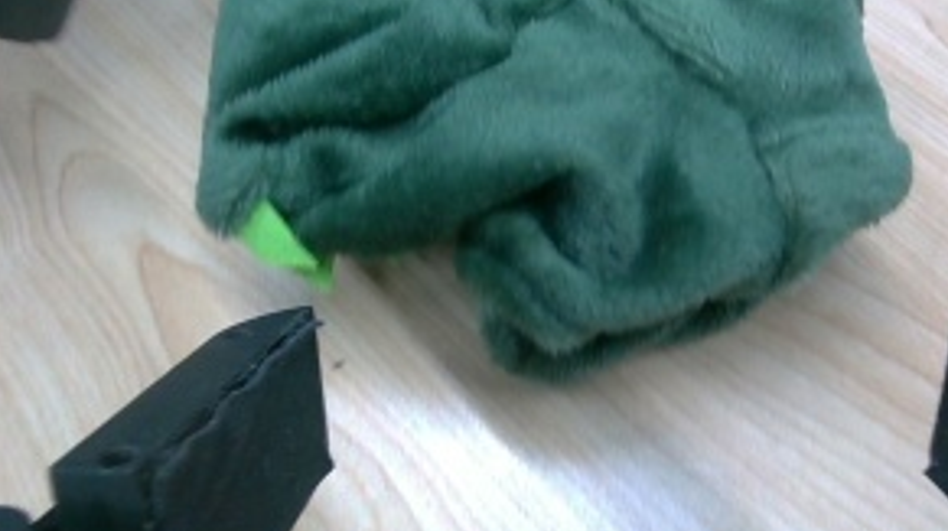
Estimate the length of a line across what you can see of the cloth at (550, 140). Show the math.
Physical size ≈ 14.4 cm
Edges: (206, 140), (897, 140)
Size in the image = 897 − 206 = 691 px
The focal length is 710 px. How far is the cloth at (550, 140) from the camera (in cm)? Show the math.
Depth = focal length × physical size / size in the image = 710 × 14.4 / 691 = 14.8 cm
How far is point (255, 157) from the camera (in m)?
0.143
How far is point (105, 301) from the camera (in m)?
0.175
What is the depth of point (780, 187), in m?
0.139
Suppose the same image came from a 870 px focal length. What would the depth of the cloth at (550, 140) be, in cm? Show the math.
Depth = focal length × physical size / size in the image = 870 × 14.4 / 691 = 18.1 cm
